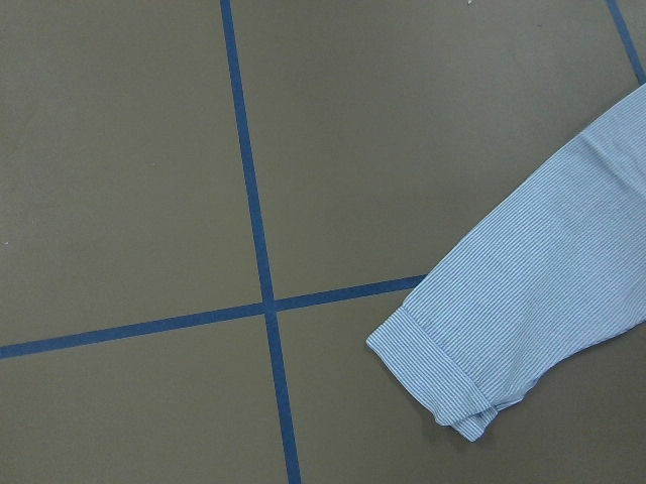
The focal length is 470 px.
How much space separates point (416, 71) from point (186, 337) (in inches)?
13.05

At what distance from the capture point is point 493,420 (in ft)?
1.254

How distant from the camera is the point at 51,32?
1.518 feet

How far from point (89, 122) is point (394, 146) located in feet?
0.939

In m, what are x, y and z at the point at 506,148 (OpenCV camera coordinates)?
(0.173, -0.091, 0.445)

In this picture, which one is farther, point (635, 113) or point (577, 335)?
point (635, 113)

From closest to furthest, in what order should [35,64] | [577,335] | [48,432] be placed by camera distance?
1. [48,432]
2. [577,335]
3. [35,64]

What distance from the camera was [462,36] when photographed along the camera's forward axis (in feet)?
1.563

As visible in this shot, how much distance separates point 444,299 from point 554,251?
0.111 meters

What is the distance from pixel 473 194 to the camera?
43.3 centimetres

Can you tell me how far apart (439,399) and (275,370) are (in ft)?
0.445

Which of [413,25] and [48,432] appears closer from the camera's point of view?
[48,432]

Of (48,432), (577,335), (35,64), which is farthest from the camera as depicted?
(35,64)

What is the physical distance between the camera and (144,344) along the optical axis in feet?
1.275

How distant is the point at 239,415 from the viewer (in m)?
0.377

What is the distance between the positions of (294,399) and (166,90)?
310 millimetres

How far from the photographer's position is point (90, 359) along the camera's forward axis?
0.384 m

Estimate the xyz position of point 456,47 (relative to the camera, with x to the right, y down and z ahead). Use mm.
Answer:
(134, -199, 473)

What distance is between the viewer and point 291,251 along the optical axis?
0.413 m

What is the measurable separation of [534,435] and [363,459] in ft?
0.460

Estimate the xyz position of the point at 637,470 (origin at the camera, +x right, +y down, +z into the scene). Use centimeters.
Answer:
(25.4, 18.3, 37.6)

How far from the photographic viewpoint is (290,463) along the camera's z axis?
0.369m

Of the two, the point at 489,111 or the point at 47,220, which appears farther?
the point at 489,111
